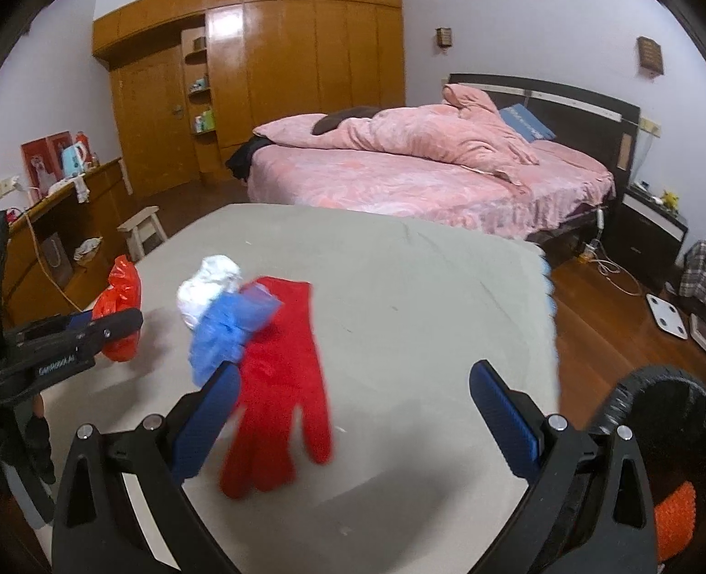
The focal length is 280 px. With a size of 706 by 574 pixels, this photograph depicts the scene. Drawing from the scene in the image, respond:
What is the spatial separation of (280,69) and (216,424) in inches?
127.34

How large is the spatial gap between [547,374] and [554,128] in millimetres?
2212

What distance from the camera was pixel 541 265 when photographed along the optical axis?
30.9 cm

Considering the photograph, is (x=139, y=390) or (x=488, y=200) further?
(x=488, y=200)

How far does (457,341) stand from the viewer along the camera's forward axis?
0.22 meters

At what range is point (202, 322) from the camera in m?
0.20

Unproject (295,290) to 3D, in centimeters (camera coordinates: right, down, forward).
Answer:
(-5.7, 0.3, 27.4)

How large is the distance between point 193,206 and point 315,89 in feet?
5.88

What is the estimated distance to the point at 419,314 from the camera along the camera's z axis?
24.9 centimetres

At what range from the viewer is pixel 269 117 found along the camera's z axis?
249.6 cm

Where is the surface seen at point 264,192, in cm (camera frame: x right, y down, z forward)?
(-38.3, -41.0, 112.0)

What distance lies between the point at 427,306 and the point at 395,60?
12.034 feet

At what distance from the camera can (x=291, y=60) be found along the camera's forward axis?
219.0 centimetres

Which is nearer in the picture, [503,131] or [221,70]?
[503,131]

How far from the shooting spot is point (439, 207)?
64.3 cm

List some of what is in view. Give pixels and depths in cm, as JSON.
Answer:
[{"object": "blue bag", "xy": [227, 330], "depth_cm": 18.3}, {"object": "white wad", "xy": [209, 285], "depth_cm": 23.9}, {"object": "red glove", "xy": [282, 381], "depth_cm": 19.2}, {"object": "counter", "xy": [400, 285], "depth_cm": 28.3}]

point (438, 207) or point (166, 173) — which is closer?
point (438, 207)

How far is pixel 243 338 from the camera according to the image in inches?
7.42
